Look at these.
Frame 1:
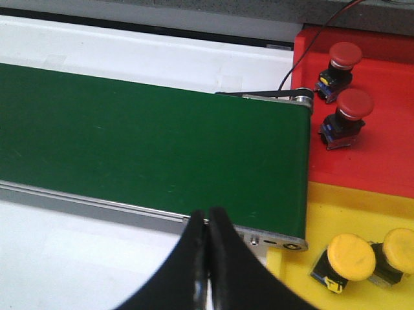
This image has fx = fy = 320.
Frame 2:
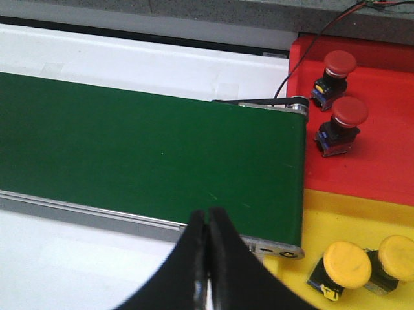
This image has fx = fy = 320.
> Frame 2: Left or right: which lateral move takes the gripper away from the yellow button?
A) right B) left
B
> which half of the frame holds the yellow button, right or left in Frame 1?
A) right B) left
A
